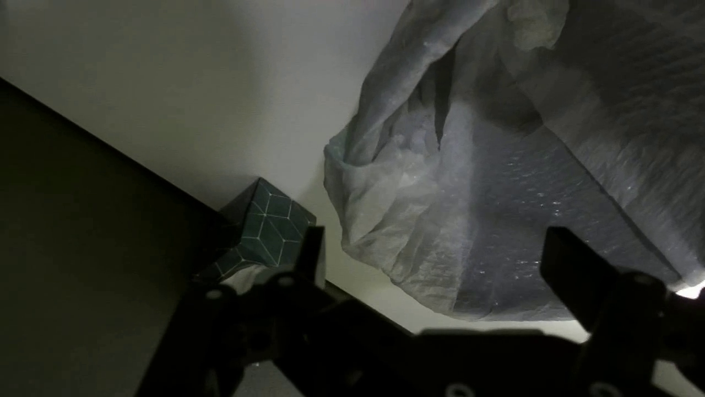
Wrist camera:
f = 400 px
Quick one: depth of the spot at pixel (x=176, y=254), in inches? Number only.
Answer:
22.4
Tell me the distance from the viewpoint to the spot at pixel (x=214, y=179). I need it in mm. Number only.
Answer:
604
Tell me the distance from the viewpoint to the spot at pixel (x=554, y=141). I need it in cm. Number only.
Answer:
40.8
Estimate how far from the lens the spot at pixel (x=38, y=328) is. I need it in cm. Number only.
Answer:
40.9
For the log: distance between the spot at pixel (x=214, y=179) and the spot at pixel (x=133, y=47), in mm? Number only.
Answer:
204
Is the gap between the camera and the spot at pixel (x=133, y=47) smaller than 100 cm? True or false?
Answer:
True
